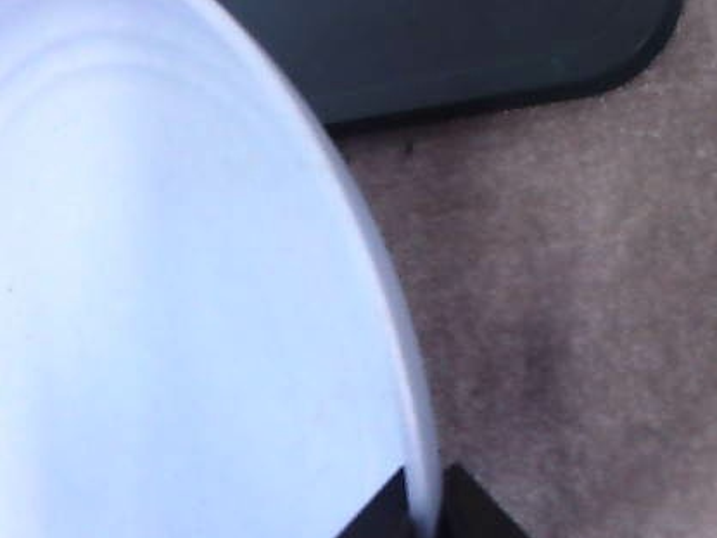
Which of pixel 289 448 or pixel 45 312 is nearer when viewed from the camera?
pixel 289 448

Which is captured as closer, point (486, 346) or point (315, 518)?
point (315, 518)

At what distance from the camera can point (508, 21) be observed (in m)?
0.228

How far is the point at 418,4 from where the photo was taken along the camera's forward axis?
250 mm

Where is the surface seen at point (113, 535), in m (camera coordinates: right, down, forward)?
(-0.059, 0.065, 0.195)

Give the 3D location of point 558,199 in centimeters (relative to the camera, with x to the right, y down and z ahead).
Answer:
(5.5, -1.9, 21.1)

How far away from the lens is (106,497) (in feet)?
0.643

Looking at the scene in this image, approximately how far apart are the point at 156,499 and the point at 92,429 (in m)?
0.027

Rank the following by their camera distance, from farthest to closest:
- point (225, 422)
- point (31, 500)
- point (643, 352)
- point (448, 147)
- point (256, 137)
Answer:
point (448, 147), point (31, 500), point (643, 352), point (225, 422), point (256, 137)

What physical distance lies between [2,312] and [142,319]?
55 mm

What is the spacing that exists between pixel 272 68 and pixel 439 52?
0.146 meters

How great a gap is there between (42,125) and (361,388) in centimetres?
10.4

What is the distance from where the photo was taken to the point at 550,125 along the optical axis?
21.8cm

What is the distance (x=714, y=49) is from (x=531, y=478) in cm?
11.9

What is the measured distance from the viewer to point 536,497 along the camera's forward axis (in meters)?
0.197

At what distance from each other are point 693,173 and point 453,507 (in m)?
0.125

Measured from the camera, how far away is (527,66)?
0.219 meters

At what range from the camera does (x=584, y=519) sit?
0.188m

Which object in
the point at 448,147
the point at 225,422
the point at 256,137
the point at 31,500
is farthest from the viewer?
the point at 448,147

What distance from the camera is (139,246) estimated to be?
177mm

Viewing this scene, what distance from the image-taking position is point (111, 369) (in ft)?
0.624

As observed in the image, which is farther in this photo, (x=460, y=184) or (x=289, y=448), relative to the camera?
(x=460, y=184)

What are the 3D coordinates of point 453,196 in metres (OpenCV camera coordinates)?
(0.028, -0.022, 0.233)
